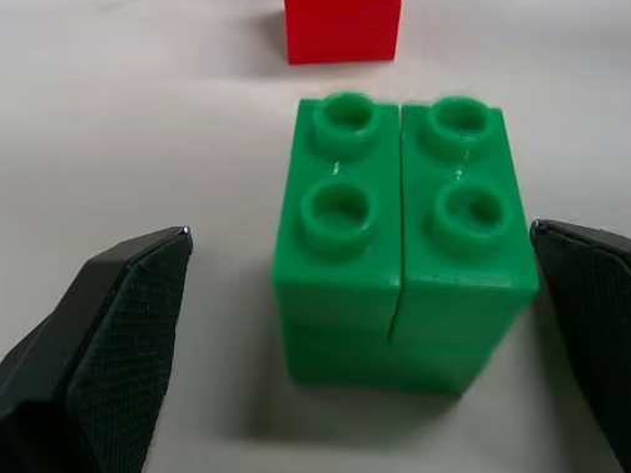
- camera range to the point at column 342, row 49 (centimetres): 14.0
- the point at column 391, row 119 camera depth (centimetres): 8.1
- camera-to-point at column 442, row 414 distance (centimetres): 8.5
